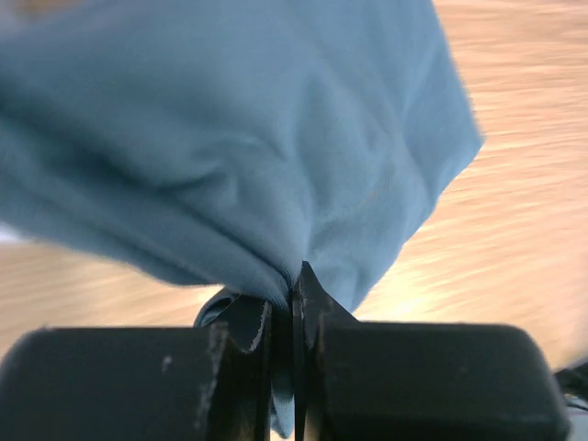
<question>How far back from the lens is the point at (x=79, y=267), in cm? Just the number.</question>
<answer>21.8</answer>
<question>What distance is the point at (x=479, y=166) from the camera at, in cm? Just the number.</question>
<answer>31.3</answer>
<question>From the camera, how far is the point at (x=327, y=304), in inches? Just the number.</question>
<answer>3.7</answer>
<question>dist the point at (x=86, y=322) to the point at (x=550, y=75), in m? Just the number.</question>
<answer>0.404</answer>
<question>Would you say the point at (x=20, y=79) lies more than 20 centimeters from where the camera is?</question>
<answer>No</answer>
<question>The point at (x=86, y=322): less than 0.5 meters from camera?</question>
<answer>Yes</answer>
